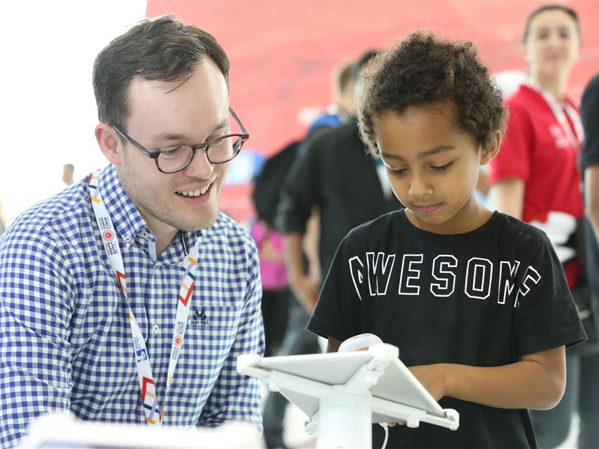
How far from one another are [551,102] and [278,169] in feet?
5.22

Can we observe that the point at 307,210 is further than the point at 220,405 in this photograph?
Yes

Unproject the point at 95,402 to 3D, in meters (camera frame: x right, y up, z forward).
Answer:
(-0.38, -0.33, 1.45)

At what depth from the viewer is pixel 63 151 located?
2457 mm

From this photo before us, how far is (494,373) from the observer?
4.15ft

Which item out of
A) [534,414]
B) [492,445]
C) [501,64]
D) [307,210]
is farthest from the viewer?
[501,64]

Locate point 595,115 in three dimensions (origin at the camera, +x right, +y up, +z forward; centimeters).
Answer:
(85, 31, 221)

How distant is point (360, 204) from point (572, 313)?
5.43ft

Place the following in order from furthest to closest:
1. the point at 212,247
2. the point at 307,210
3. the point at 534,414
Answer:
the point at 307,210, the point at 534,414, the point at 212,247

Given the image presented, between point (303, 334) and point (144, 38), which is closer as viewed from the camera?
point (144, 38)

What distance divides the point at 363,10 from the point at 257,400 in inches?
131

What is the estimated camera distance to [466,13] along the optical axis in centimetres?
420

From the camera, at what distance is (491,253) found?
138 centimetres

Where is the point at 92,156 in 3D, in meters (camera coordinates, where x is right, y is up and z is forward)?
(-0.64, 0.21, 2.40)

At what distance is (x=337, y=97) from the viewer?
3789 millimetres

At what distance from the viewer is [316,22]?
4.56 metres

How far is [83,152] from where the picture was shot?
240 centimetres

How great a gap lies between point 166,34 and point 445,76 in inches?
22.1

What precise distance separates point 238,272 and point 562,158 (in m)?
1.30

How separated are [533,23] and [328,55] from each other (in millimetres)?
2396

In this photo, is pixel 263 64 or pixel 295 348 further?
pixel 263 64

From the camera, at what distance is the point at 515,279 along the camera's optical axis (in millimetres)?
1355

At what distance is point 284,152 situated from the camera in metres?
3.87
